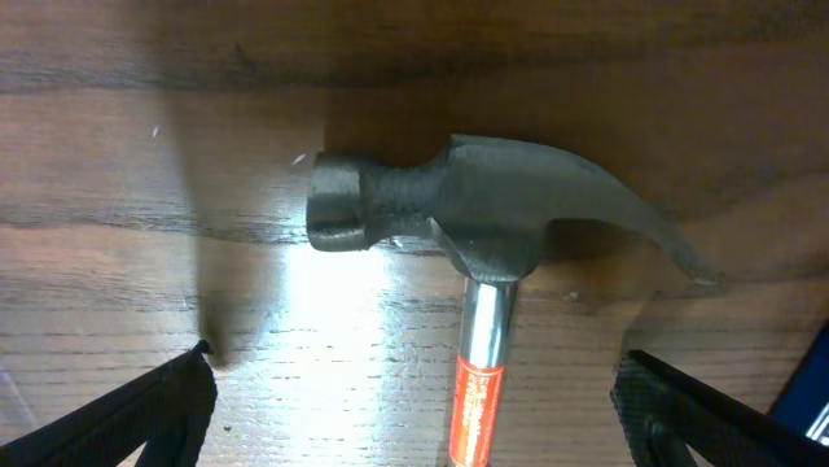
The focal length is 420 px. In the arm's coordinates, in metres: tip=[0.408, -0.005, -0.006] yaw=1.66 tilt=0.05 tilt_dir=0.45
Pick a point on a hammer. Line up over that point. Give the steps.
Hammer: pixel (479, 200)
Spot straight below the gripper: (409, 364)
Gap right in the image ≈ 0.011 m
Gap up in the image ≈ 0.047 m
Image right, in the arm's axes = (cos(yaw), sin(yaw)) = (cos(1.66), sin(1.66)) = (-0.089, 0.996)
Image up, in the arm's axes = (-sin(yaw), cos(yaw)) = (-0.996, -0.089)
Move = gap right × image right + gap up × image up = 0.011 × (-0.089, 0.996) + 0.047 × (-0.996, -0.089) = (-0.048, 0.007) m
Goal = tip + move = (0.408, -0.005) + (-0.048, 0.007) = (0.360, 0.002) m
Length of the move = √((-0.048)² + 0.007²) = 0.049 m
Lined up before the move (within 0.02 m)? 0.049 ≥ 0.02, so no
